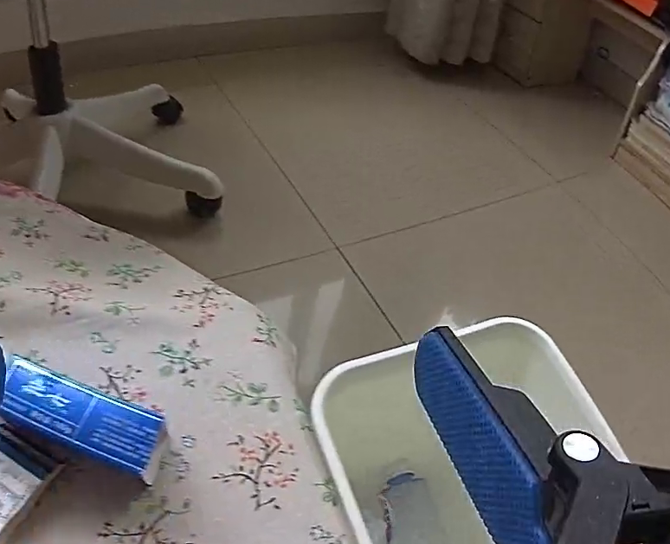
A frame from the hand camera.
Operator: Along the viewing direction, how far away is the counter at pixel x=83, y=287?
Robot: Around 412 mm.
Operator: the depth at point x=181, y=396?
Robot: I'd say 351 mm.
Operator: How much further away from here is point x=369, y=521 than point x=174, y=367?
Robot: Close to 119 mm.
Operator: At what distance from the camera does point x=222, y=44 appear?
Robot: Point x=222, y=44 sits about 1293 mm away.
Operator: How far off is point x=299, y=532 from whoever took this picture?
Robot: I'd say 302 mm.
